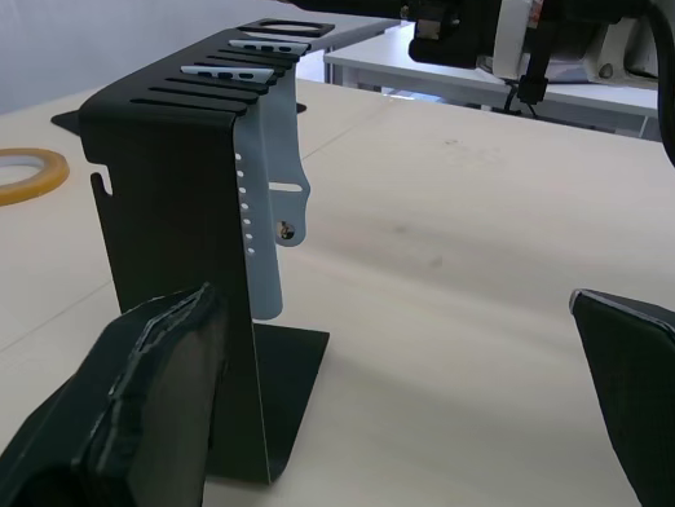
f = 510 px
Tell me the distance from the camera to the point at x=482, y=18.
18.6 cm

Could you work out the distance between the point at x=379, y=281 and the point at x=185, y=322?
28.9 cm

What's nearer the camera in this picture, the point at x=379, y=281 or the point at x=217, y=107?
the point at x=217, y=107

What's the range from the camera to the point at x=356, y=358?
29.4 cm

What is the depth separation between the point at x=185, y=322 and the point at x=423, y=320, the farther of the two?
24.9 cm

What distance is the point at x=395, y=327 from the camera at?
31.6 cm

